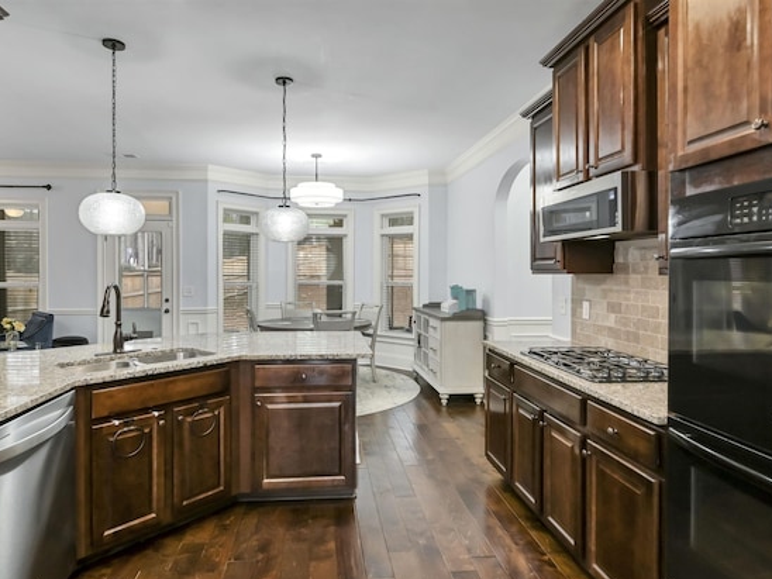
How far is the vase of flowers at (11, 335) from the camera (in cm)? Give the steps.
Edges: (13, 318), (13, 350)
Real span ~ 27.3 cm
Span in pixels = 350 - 318 = 32 px
Focal length ~ 560 px
Distance = focal length * real span / span in pixels = 560 * 27.3 / 32 = 477.8 cm
